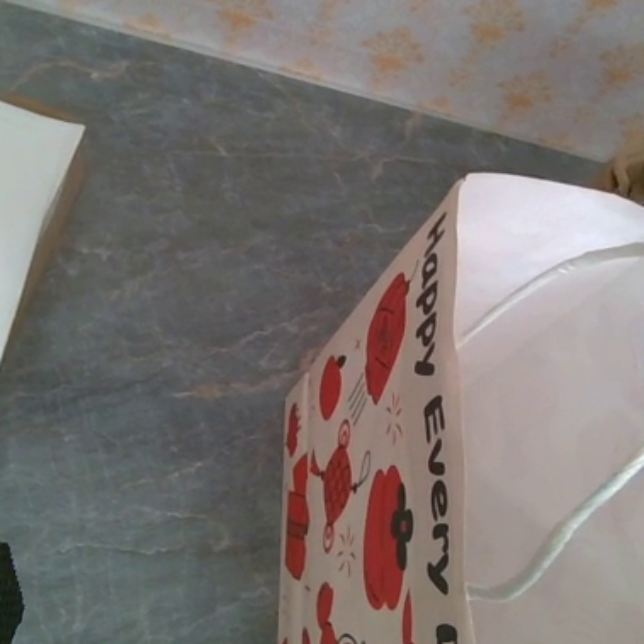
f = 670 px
Question: Give me the depth of the bag near (546, 427). (in centimetres) Return JSON.
Answer: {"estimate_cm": 36.2}

Question: Is the gripper to the left of the bag near (546, 427) in the image? Return JSON.
Answer: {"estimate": true}

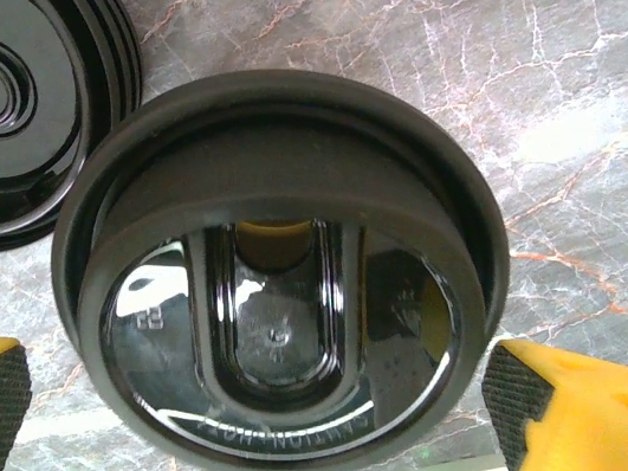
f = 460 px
Question: Give me the depth of the black lid. (in centimetres) Return JSON.
Answer: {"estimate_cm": 8.1}

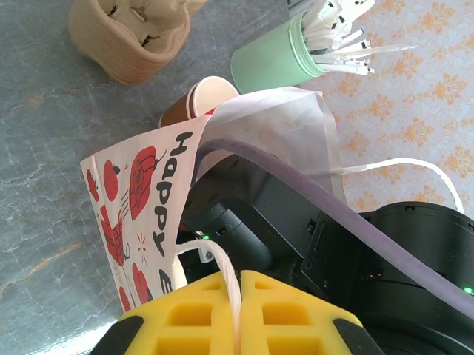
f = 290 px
Question: Give me the depth of the takeout coffee. (in centimetres) Return JSON.
Answer: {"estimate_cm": 35.7}

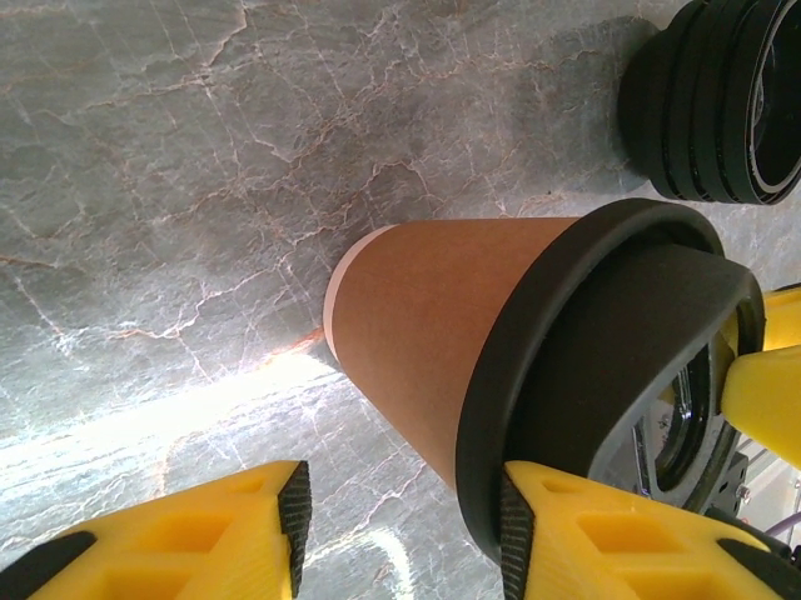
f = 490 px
Question: Give me the depth of the cup near (426, 330). (in centimetres) Return JSON.
Answer: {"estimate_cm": 10.5}

